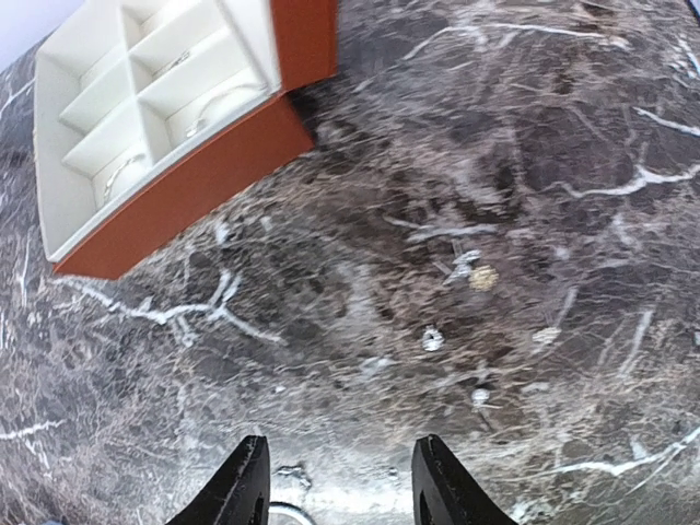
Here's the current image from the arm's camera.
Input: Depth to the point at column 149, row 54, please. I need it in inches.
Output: 9.0 in
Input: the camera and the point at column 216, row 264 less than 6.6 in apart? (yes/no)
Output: No
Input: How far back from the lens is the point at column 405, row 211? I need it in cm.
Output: 19.9 cm
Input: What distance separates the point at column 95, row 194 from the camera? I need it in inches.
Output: 9.8 in
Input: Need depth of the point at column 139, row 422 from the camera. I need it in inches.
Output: 8.7 in
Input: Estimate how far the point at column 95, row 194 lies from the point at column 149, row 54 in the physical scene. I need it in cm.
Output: 11.6 cm
